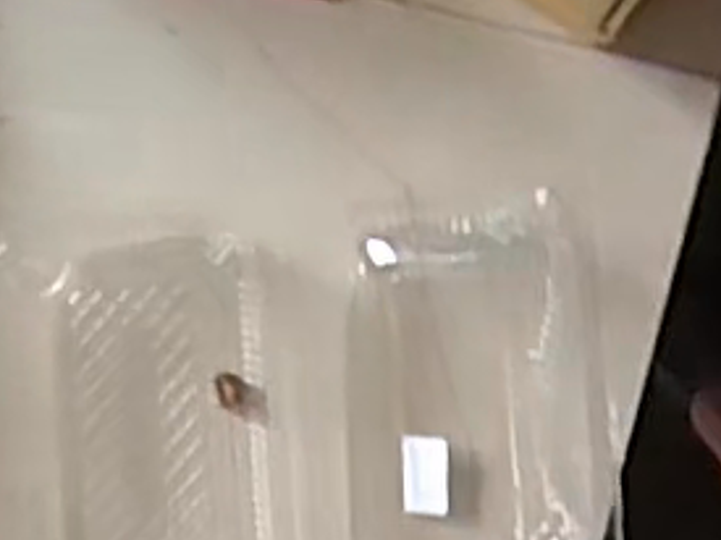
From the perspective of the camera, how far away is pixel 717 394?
0.955 m

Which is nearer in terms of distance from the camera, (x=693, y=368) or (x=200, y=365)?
(x=200, y=365)

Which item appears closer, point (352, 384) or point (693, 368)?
point (352, 384)

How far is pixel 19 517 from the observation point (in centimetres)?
61.3

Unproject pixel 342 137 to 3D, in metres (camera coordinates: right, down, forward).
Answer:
(-0.007, -0.054, 0.602)

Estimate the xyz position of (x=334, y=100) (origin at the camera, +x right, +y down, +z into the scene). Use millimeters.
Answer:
(-11, -69, 601)

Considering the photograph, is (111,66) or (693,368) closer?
(111,66)

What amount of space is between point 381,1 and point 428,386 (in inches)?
6.22

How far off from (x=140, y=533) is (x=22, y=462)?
5.7cm

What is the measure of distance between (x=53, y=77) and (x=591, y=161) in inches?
8.68

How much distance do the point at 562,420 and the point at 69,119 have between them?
235mm

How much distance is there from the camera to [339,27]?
598 millimetres

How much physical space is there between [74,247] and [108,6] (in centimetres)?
9.9

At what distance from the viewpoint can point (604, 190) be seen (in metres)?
0.590

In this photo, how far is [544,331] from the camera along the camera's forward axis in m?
0.589

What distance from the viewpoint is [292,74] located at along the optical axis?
1.976 feet

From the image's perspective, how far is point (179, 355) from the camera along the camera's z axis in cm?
60.7

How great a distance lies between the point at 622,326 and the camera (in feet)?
1.951

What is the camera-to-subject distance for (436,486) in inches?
23.73

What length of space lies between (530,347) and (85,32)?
22.1 centimetres

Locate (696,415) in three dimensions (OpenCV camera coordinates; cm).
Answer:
(21.5, 9.3, 95.8)
